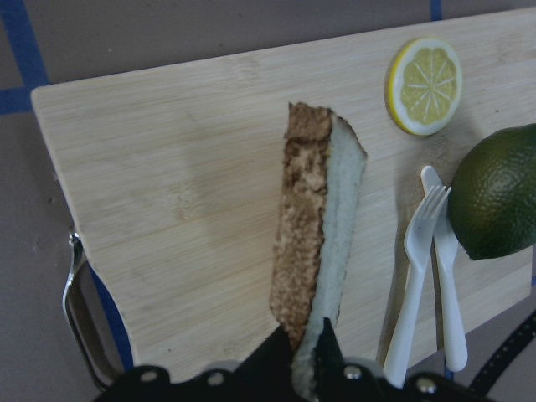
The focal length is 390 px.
| the bread near (324, 159) overall length | 8.5 cm. |
